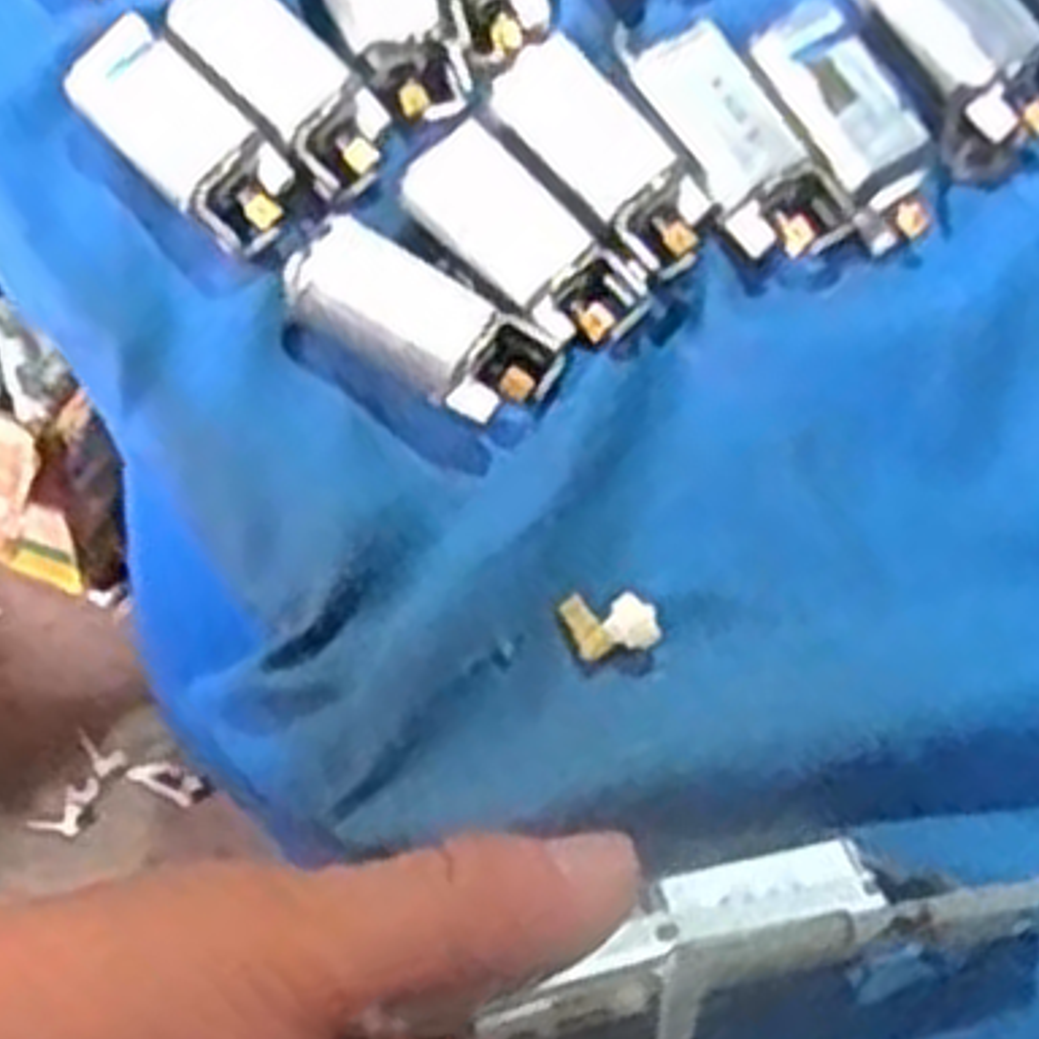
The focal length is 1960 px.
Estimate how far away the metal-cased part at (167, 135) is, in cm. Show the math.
Edge pixels: (89, 45), (284, 232)
Physical size ≈ 4.9 cm
Apparent size = √((284 - 89)² + (232 - 45)²) = 270 px
Distance from the camera = focal length × physical size / apparent size = 1960 × 4.9 / 270 = 35.6 cm
